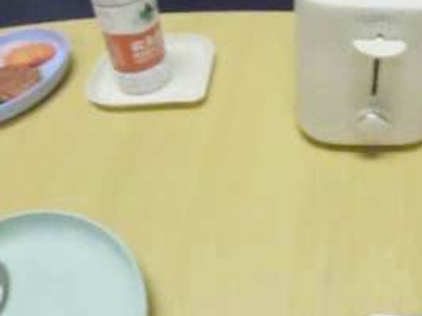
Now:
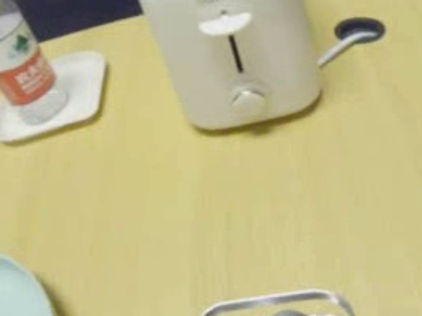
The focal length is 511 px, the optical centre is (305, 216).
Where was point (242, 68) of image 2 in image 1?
[375, 92]
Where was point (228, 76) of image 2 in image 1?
[359, 96]
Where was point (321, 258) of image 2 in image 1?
[418, 289]
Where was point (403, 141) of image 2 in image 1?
out of view
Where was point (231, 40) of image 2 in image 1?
[376, 63]
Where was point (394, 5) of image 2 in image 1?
out of view
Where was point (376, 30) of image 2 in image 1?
out of view
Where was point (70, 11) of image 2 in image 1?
out of view
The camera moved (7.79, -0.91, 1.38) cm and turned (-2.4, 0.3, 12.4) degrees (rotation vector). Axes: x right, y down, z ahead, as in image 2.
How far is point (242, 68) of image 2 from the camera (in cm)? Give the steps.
Match in image 1: (375, 92)
Lens distortion: too large to triangulate
Depth ≈ 37.2 cm
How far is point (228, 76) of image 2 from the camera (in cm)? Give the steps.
Match in image 1: (359, 96)
Lens distortion: too large to triangulate
Depth ≈ 37.7 cm
